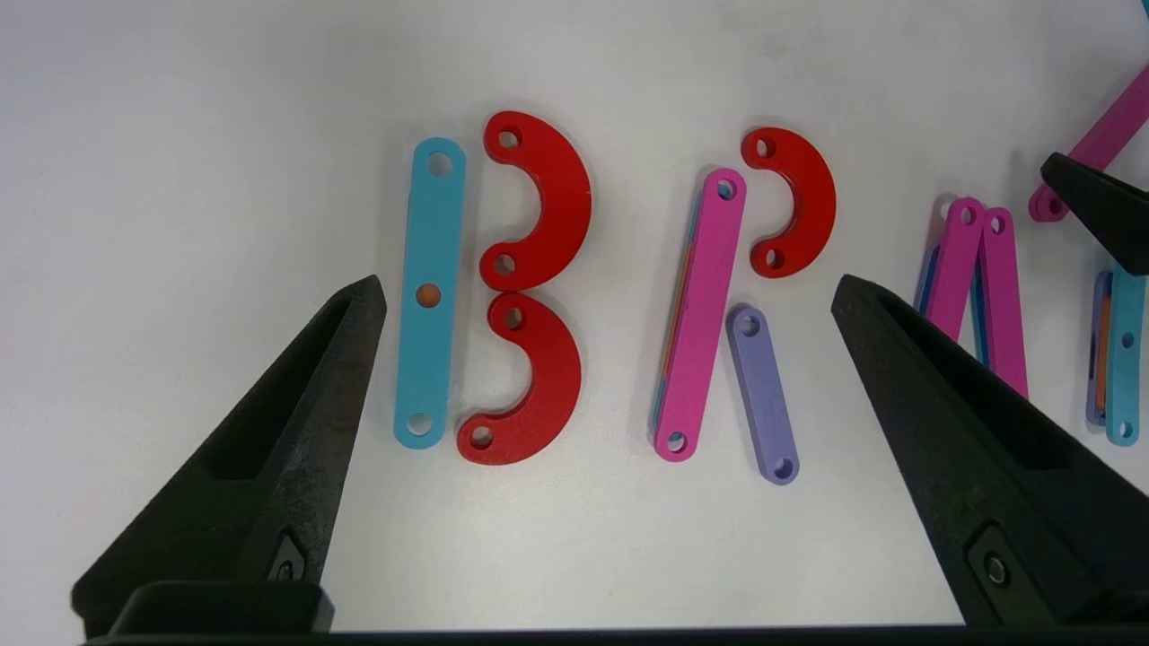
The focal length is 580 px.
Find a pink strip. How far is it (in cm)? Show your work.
Pixel: (720, 209)
Opposite edges: (673, 460), (727, 168)
Apparent size = √((727 − 673)² + (460 − 168)²) = 297 px
Physical size ≈ 13.1 cm
Depth = focal length × physical size / apparent size = 580 × 13.1 / 297 = 25.6 cm
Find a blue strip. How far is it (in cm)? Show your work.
Pixel: (436, 189)
Opposite edges: (418, 447), (440, 139)
Apparent size = √((440 − 418)² + (447 − 139)²) = 309 px
Physical size ≈ 11.9 cm
Depth = focal length × physical size / apparent size = 580 × 11.9 / 309 = 22.3 cm
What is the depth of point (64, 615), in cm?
20.8
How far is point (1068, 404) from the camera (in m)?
0.33
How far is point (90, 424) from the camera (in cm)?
20.8
